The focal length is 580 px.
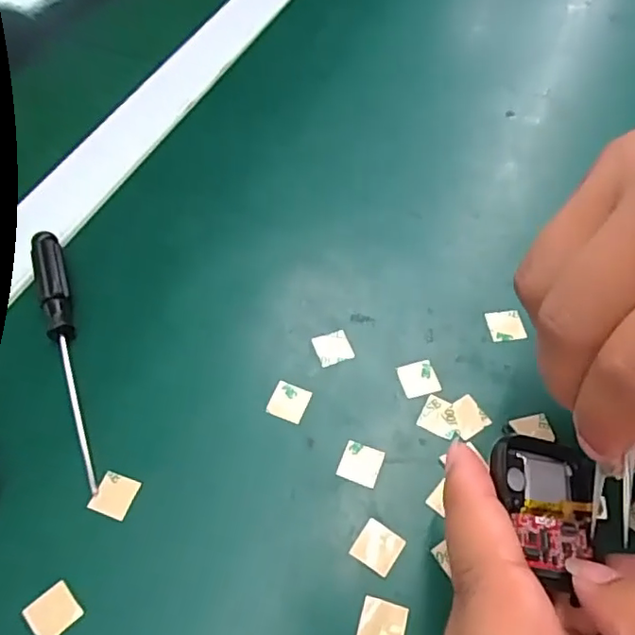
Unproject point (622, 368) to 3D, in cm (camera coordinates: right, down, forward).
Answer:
(7.5, 1.3, 14.3)

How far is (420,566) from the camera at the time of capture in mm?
206

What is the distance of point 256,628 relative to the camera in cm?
19.8

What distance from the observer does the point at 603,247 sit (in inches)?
6.15

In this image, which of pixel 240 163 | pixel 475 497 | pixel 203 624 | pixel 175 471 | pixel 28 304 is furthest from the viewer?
pixel 240 163

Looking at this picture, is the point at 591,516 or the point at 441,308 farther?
the point at 441,308

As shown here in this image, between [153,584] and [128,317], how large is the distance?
0.393 feet

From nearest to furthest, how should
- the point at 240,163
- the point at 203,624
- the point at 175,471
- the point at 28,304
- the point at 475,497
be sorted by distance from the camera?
the point at 475,497
the point at 203,624
the point at 175,471
the point at 28,304
the point at 240,163

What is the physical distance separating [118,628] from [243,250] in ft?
0.58

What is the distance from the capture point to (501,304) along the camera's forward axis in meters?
0.27

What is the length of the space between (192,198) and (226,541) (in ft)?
0.60

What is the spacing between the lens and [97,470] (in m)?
0.23

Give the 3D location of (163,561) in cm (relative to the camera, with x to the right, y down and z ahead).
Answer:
(-5.6, 8.9, 21.1)

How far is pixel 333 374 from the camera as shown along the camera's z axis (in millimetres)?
251

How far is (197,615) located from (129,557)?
0.107ft

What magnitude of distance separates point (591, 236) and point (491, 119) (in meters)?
0.21

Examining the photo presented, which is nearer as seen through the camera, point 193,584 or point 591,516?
point 591,516

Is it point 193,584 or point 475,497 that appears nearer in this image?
point 475,497

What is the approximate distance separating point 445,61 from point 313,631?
13.49 inches

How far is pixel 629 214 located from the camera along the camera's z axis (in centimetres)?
15.1

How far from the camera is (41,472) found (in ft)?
0.74

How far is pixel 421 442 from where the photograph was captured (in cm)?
23.3

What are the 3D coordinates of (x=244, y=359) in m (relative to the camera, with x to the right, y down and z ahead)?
(-0.033, 0.019, 0.260)
